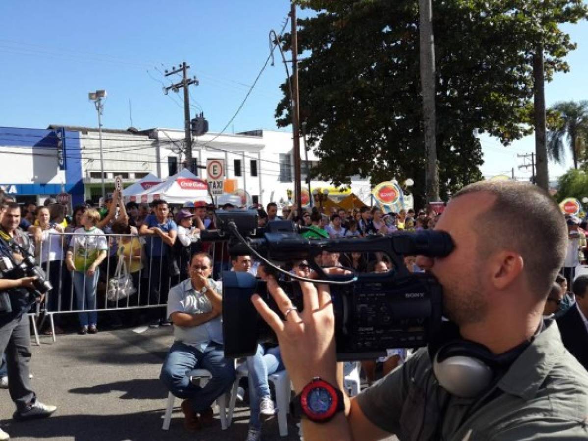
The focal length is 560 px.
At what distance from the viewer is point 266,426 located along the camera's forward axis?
4590 millimetres

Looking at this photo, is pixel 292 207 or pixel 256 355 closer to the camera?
pixel 256 355

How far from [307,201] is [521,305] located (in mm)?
28127

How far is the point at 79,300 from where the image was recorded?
24.5 feet

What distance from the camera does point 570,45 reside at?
21.0m

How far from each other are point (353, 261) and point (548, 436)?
10.5 ft

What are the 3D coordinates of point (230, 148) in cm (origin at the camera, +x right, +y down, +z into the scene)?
(-510, -579, 4459)

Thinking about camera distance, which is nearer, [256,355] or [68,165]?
[256,355]

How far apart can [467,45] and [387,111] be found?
3701 millimetres

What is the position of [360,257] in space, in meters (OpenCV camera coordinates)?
(0.72, 0.41, 6.06)

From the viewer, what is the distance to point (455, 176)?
22109 millimetres

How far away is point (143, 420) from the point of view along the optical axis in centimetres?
466

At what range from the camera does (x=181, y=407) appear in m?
4.68

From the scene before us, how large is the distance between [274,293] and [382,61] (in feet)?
69.8

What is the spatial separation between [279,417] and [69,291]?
14.3 feet

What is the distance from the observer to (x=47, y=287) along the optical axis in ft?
14.9

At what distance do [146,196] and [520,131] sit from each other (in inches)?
602

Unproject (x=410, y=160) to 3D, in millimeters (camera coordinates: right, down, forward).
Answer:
(4432, -2272, 21250)

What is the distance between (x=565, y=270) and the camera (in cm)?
1052

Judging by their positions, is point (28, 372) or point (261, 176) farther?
point (261, 176)

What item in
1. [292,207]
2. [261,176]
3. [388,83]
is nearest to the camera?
[292,207]

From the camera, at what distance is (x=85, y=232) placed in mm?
7516

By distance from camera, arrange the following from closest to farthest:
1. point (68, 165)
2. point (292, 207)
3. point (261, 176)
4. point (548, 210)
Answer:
1. point (548, 210)
2. point (292, 207)
3. point (68, 165)
4. point (261, 176)
